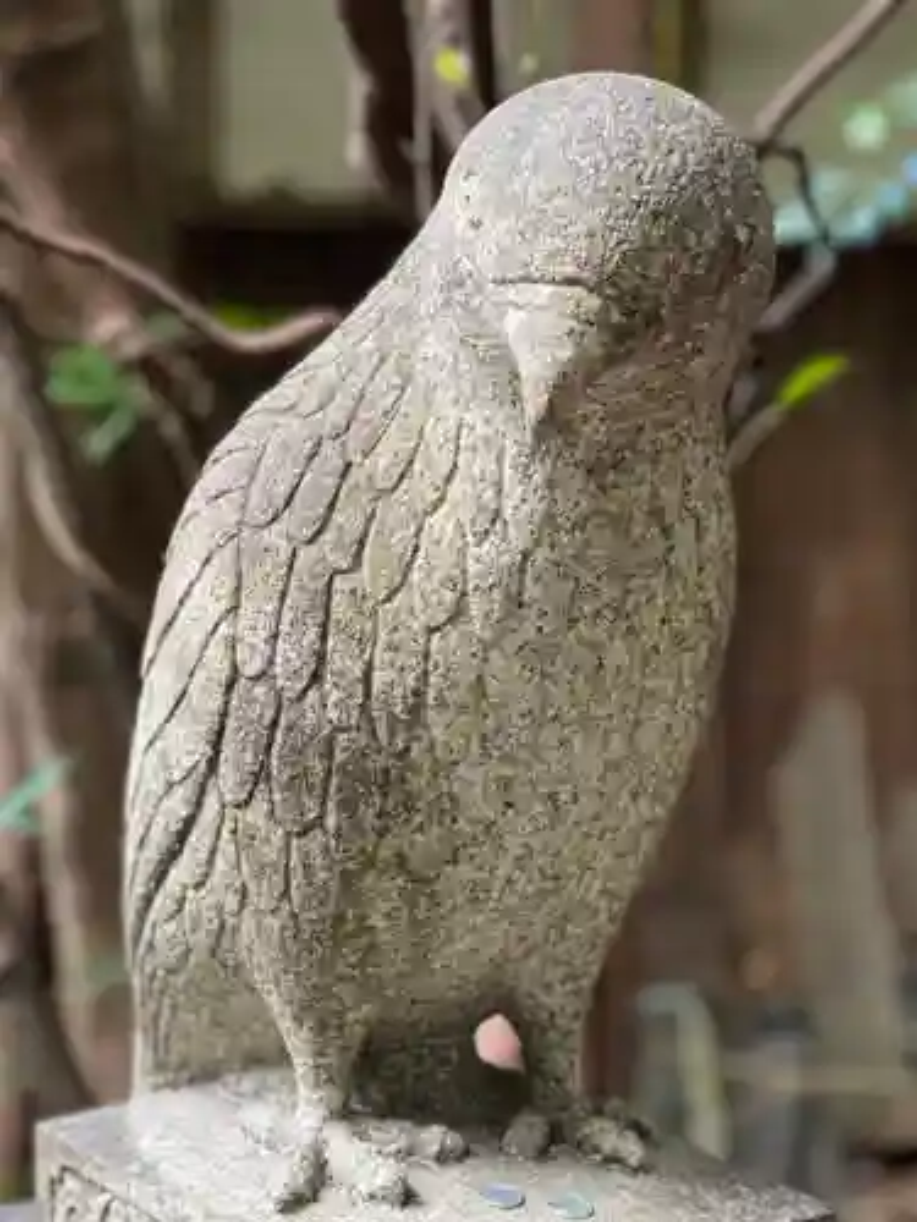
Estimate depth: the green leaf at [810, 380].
Maybe 1.73 meters.
